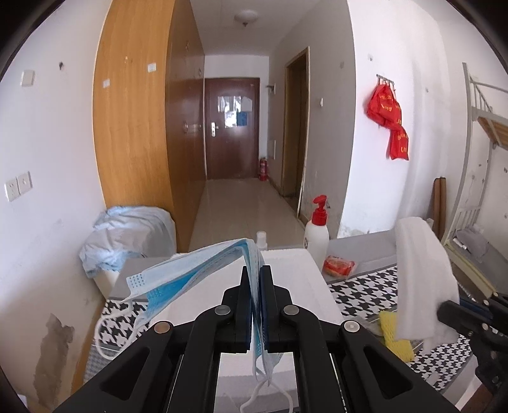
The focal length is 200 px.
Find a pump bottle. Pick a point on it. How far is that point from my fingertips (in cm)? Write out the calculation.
Where the fingertips would meet: at (255, 272), depth ≈ 13.1 cm
Pump bottle: at (317, 232), depth ≈ 33.9 cm
Ahead = object depth − fingertip depth = 33.9 − 13.1 = 20.8 cm
Right of the fingertips ≈ 11.2 cm
Down from the fingertips ≈ -1.5 cm
Total distance = √(ahead² + right² + down²) = √(20.8² + 11.2² + (-1.5)²) = 23.7 cm
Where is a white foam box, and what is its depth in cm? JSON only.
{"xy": [285, 266], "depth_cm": 23.0}
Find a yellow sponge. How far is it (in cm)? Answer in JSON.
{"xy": [391, 334], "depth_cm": 23.9}
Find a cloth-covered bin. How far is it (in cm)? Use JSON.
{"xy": [127, 235], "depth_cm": 97.3}
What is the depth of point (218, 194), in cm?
306.8
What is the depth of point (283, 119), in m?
2.575
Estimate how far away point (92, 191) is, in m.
1.006
